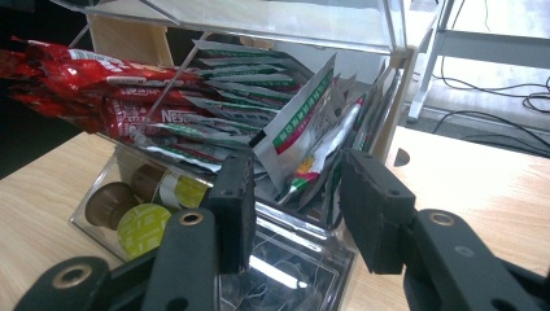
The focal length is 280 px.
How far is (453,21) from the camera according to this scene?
1.612m

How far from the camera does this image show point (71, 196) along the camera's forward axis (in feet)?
1.370

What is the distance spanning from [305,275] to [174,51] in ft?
0.880

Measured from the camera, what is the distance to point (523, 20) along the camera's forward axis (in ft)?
7.071

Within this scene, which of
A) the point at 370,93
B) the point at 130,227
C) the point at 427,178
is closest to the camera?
the point at 370,93

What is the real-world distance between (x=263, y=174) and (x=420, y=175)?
0.341 meters

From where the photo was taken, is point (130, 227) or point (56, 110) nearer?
point (56, 110)

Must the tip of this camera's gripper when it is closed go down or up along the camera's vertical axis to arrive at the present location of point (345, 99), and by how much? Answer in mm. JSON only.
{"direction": "up", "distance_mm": 37}

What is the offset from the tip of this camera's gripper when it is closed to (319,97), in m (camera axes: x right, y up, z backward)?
(0.016, 0.038, -0.042)

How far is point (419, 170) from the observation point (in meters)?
0.418

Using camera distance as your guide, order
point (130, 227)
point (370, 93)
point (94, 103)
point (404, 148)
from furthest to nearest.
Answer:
point (404, 148) → point (130, 227) → point (94, 103) → point (370, 93)

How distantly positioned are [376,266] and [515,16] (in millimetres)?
3080

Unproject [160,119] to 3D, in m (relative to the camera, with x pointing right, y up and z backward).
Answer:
(-0.073, 0.023, -0.180)

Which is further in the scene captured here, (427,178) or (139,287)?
(427,178)

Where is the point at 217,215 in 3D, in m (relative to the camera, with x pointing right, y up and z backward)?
(-0.015, -0.016, -0.073)

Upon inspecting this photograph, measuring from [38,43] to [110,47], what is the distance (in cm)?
7.4

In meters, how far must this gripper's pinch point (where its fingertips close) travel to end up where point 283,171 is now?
0.036

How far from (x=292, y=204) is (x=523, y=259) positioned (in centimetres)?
32.6

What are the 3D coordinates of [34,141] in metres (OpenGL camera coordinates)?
(-0.870, 0.048, -1.013)

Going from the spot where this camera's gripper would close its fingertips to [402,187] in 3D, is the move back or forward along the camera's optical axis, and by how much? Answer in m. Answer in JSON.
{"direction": "back", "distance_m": 0.036}

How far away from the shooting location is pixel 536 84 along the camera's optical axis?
1.789 metres

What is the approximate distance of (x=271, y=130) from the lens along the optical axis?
0.140 m

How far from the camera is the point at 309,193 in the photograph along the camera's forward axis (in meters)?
0.135

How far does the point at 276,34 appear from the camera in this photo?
0.164 m

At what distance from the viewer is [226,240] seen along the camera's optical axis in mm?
74

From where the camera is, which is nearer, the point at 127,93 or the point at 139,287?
the point at 139,287

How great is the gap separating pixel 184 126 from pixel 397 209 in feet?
0.452
